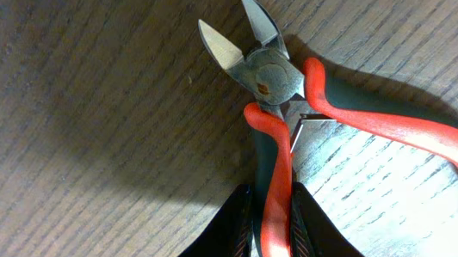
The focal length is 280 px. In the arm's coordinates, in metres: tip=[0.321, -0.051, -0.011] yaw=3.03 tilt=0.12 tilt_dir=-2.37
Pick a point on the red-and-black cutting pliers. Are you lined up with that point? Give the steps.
Red-and-black cutting pliers: at (275, 209)
Where the gripper would land: (265, 205)
Error right in the image ≈ 0.003 m
Error up in the image ≈ 0.004 m
Image right, in the arm's axes = (cos(yaw), sin(yaw)) = (cos(3.03), sin(3.03)) = (-0.994, 0.111)
Image up, in the arm's axes = (-sin(yaw), cos(yaw)) = (-0.111, -0.994)
Move = error right · image right + error up · image up = 0.003 · (-0.994, 0.111) + 0.004 · (-0.111, -0.994) = (-0.003, -0.004) m
Goal = tip + move = (0.321, -0.051) + (-0.003, -0.004) = (0.318, -0.055) m
Length of the move = √((-0.003)² + (-0.004)²) = 0.005 m
Lined up (within 0.02 m)? 0.005 < 0.02, so yes
